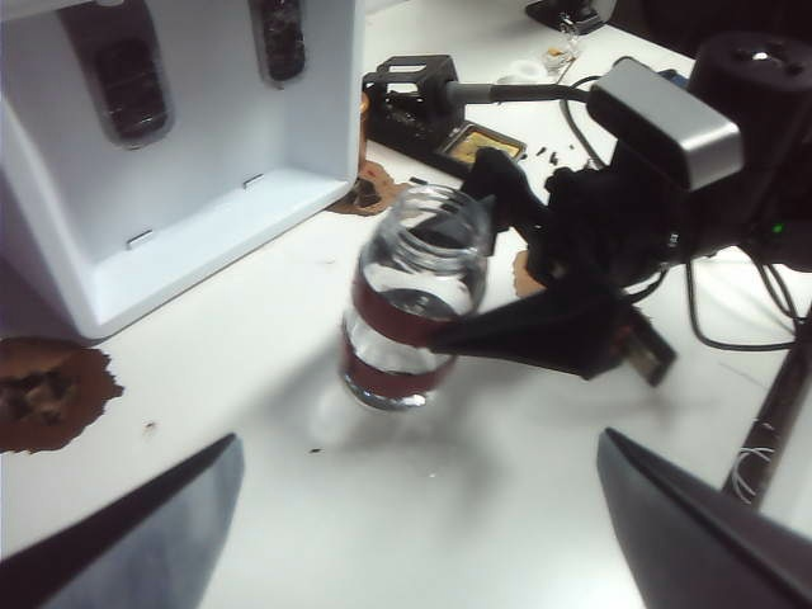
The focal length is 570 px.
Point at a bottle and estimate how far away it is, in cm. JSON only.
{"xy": [419, 279], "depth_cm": 23.2}
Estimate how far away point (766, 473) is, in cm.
36.3
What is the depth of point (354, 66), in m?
0.413
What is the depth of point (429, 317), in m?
0.239
